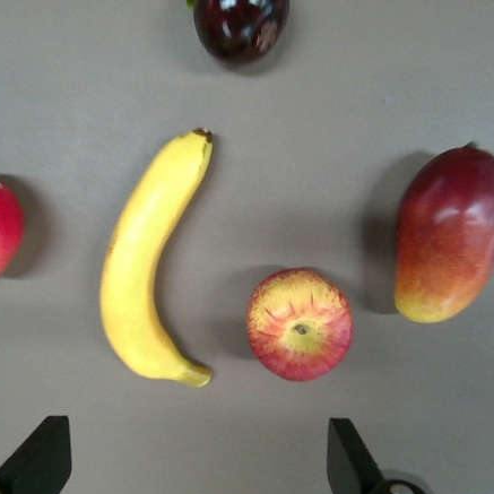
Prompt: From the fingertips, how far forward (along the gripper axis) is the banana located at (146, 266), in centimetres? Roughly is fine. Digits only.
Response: 15

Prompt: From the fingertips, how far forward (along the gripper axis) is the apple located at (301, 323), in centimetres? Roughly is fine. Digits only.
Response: 12

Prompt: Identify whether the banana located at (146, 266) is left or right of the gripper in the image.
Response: left

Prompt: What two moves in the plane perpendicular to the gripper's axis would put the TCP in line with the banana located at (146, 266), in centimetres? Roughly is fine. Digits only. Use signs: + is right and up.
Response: -5, 6

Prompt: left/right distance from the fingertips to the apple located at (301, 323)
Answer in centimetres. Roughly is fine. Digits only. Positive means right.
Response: 6

